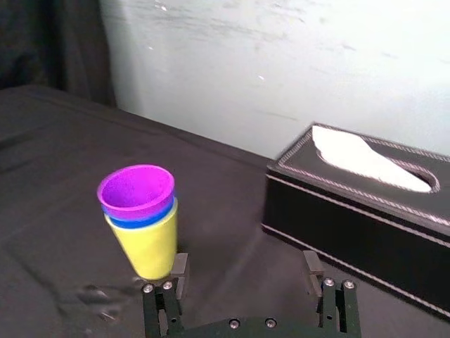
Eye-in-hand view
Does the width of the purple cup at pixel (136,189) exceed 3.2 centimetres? yes
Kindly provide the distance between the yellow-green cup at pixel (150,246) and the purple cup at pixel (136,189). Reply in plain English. The purple cup at pixel (136,189) lies at a distance from the yellow-green cup at pixel (150,246) of about 5.8 centimetres.
